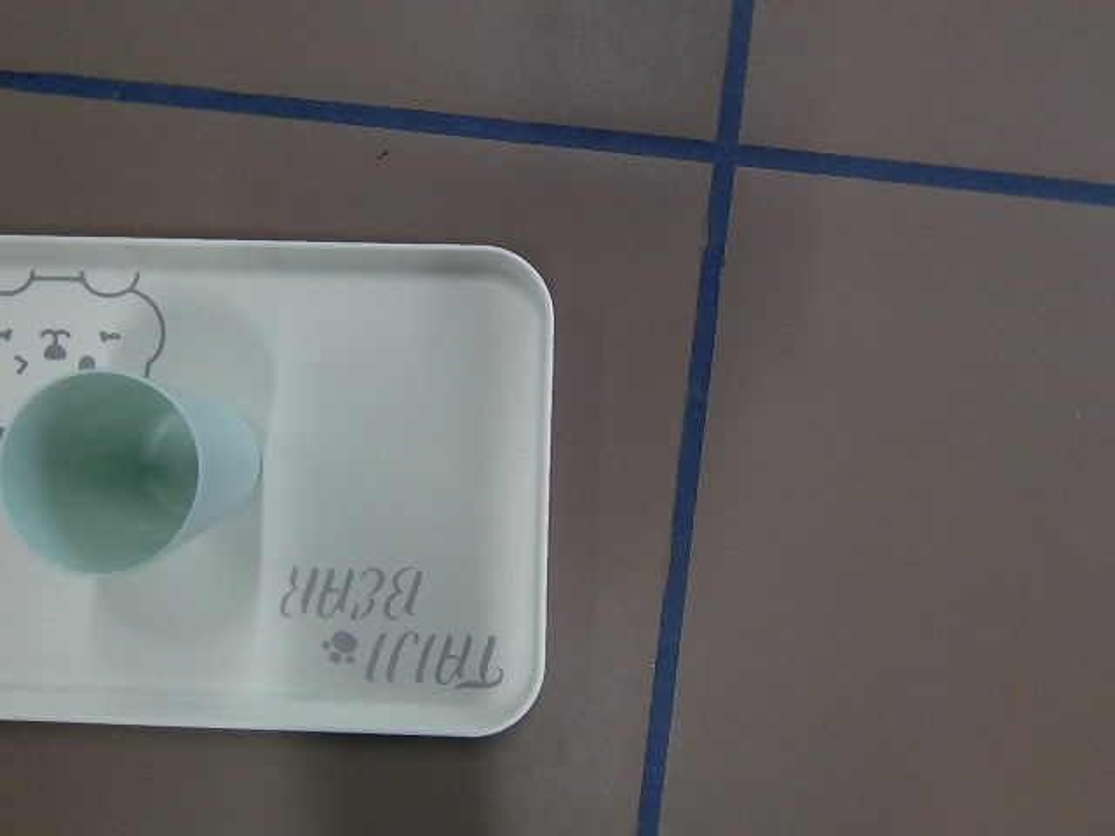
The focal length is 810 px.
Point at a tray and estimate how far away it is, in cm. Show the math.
Location: (370, 600)
Endpoints: (266, 727), (277, 243)
Size in pixels = √((277 - 266)² + (727 - 243)²) = 484 px
True size ≈ 22.3 cm
Distance = focal length × true size / size in pixels = 810 × 22.3 / 484 = 37.3 cm
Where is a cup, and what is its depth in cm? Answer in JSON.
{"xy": [122, 465], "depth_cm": 36.0}
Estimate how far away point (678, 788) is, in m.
0.372
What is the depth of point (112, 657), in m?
0.375
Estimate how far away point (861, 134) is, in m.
0.373
